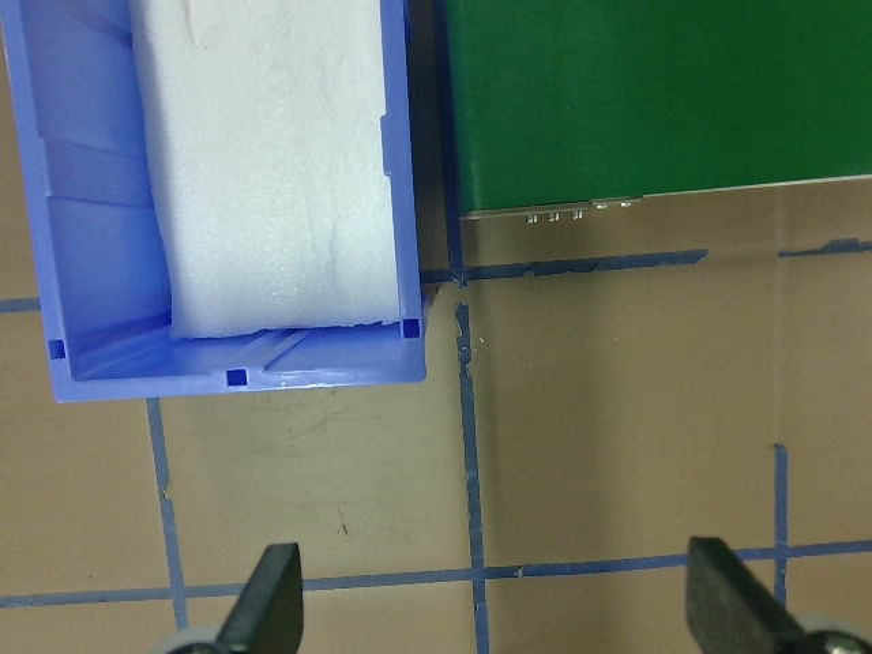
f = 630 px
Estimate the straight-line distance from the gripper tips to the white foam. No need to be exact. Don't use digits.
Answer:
three hundred forty-three millimetres
